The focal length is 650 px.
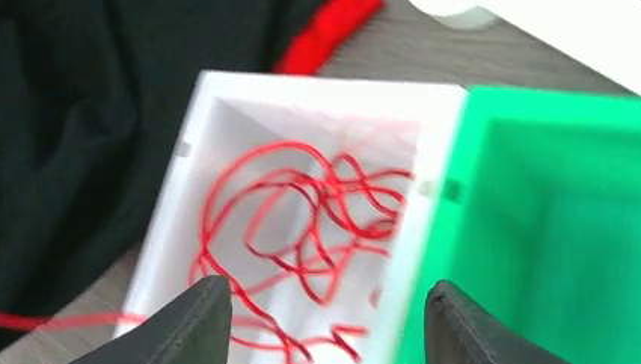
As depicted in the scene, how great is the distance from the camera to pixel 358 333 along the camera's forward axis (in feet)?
0.93

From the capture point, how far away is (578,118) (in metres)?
0.19

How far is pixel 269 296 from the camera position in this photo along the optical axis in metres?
0.32

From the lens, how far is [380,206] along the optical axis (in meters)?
0.29

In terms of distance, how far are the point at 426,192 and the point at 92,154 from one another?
0.638 ft

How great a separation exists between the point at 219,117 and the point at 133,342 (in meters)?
0.18

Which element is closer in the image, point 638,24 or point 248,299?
point 638,24

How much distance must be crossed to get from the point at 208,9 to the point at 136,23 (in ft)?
0.15

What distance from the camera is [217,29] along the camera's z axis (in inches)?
14.13

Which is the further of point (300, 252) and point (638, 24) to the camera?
point (300, 252)

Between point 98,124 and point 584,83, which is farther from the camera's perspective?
point 98,124

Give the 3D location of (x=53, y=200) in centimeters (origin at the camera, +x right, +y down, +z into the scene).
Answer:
(-12.7, 0.9, 31.4)

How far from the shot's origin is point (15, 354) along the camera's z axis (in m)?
0.41

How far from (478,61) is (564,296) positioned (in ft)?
0.38

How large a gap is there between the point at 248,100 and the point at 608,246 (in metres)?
0.15

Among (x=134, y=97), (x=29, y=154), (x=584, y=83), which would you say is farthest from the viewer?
(x=134, y=97)

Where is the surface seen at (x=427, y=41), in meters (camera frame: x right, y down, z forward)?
(0.052, -0.068, 0.319)

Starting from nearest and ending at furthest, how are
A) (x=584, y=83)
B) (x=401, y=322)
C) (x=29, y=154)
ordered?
1. (x=401, y=322)
2. (x=584, y=83)
3. (x=29, y=154)

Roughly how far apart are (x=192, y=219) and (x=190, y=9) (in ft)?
0.50

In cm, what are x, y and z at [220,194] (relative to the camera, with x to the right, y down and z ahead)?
(-4.2, 0.5, 28.0)

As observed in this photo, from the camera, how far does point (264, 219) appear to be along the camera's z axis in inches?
11.97

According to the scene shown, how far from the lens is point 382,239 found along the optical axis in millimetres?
287

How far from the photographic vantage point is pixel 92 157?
0.33 meters
